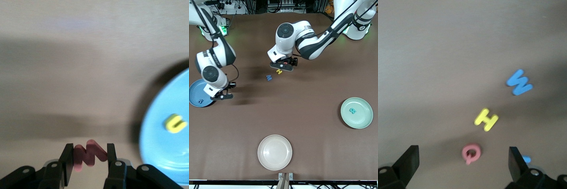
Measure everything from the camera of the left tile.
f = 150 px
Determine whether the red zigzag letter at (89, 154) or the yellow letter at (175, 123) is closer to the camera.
the red zigzag letter
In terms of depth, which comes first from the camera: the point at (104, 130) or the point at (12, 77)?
the point at (12, 77)
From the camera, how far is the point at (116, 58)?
17.9 cm
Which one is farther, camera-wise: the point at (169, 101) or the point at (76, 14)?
the point at (169, 101)
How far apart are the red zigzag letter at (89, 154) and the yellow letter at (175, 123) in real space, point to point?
13.2 cm
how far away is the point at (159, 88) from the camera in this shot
19.7 cm
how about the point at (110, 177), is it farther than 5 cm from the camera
yes
